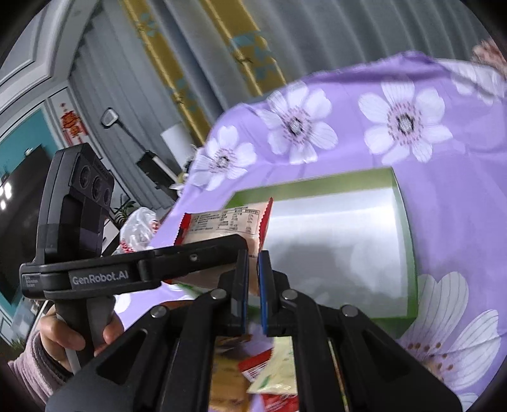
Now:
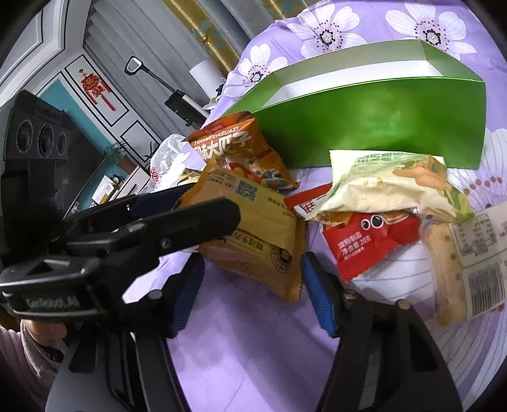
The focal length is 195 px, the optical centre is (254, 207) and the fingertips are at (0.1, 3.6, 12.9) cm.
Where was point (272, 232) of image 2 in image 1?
[228, 392]
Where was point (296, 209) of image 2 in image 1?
[244, 374]
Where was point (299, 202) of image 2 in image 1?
[247, 367]
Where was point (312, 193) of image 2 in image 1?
[257, 359]
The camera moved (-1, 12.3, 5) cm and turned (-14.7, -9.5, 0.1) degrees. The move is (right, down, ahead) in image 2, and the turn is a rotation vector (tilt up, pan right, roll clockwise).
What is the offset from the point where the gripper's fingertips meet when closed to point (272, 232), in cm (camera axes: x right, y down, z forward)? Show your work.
Match in image 1: (228, 392)
Lens distortion: too large to triangulate
Depth ≈ 11.3 cm
Right of the camera = (x - centre x) × depth / focal length = (272 - 254) × 11.3 / 195 = 1.0 cm
Down from the camera = (y - centre y) × depth / focal length = (232 - 207) × 11.3 / 195 = 1.4 cm
From the fingertips = (right, down, depth) - fingertips = (1.0, 1.4, 11.3) - (0.1, 3.6, 12.9) = (0.9, -2.2, -1.6) cm
Between the fingers? no
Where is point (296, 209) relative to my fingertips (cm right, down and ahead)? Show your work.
Match in image 1: (244, 374)
Lens distortion: too large to triangulate
Depth ≈ 12.6 cm
Right of the camera = (x - centre x) × depth / focal length = (296 - 254) × 12.6 / 195 = 2.7 cm
Down from the camera = (y - centre y) × depth / focal length = (209 - 207) × 12.6 / 195 = 0.1 cm
From the fingertips = (right, down, depth) - fingertips = (2.7, 0.1, 12.6) - (0.1, 3.6, 12.9) = (2.6, -3.5, -0.3) cm
Between the fingers? no
